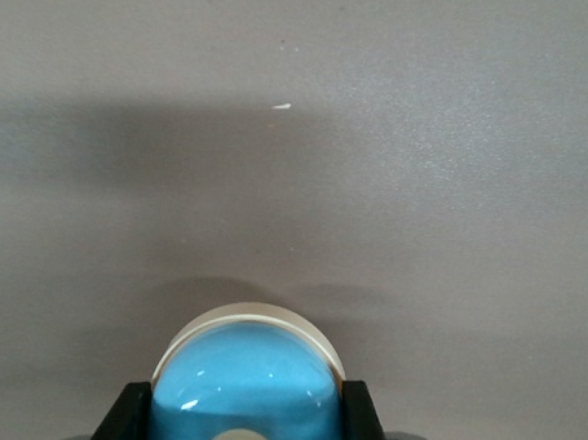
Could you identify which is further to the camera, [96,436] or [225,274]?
[225,274]

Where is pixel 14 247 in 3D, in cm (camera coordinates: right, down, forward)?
(-11.0, 1.1, 19.2)

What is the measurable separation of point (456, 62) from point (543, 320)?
104 mm

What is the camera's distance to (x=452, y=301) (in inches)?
7.67

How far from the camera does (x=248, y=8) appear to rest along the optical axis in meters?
0.179

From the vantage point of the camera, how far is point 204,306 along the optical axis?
19.5cm

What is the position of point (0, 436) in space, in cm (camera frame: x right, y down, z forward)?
(-12.3, 9.1, 20.3)

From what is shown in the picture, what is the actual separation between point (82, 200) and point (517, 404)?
0.622ft

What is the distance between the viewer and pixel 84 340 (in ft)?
0.647

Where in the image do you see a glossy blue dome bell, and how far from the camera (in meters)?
(244, 414), 0.127 meters

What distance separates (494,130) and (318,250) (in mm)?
78

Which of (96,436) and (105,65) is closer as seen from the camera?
(96,436)

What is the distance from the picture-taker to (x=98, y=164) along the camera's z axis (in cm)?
18.7

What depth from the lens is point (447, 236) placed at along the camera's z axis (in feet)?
0.628

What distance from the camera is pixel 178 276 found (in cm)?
19.4

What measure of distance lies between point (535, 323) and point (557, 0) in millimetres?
119

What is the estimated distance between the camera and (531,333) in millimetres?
197
